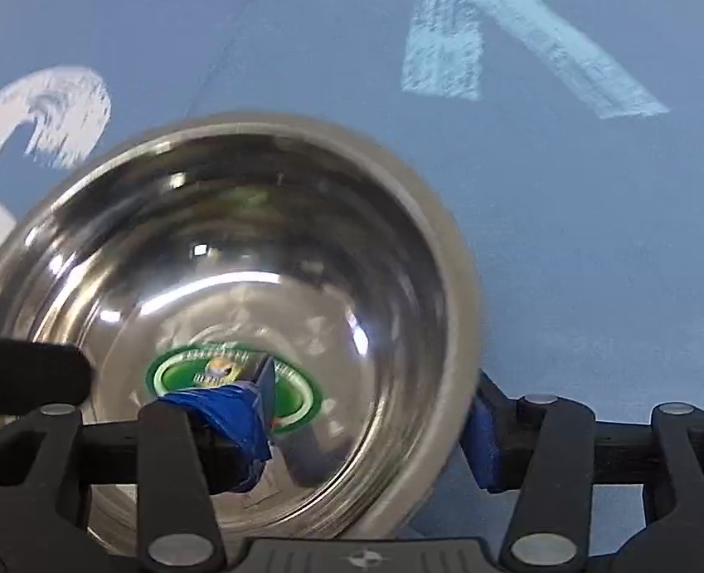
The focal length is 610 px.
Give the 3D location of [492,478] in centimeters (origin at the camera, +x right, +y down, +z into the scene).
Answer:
(2.3, 3.3, 9.9)

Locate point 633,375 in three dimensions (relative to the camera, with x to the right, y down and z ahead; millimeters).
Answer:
(86, 29, 176)

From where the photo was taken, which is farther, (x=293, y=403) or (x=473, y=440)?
(x=293, y=403)

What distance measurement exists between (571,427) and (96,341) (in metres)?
0.137

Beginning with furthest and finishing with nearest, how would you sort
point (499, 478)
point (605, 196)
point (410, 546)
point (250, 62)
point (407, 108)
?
point (250, 62)
point (407, 108)
point (605, 196)
point (499, 478)
point (410, 546)

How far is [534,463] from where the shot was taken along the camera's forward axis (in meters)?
0.079

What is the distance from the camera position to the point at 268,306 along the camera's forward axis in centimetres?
17.7

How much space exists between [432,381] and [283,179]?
7.3 centimetres

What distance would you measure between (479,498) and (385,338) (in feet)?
0.174

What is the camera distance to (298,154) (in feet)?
0.524

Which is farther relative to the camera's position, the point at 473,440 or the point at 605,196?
the point at 605,196

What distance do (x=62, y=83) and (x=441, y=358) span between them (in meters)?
0.270

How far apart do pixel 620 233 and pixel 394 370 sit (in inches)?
4.26

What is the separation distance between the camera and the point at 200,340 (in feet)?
0.572

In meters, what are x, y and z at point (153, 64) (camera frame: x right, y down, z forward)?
(-0.102, -0.111, 0.289)

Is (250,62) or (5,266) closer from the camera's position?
(5,266)

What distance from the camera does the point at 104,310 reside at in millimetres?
174

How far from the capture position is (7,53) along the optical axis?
322 mm

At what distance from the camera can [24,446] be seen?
82 millimetres

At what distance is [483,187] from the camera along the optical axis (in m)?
0.222

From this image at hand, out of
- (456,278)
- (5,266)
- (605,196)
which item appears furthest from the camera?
(605,196)

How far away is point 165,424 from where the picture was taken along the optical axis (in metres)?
0.091

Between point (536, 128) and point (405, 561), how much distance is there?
0.210 m
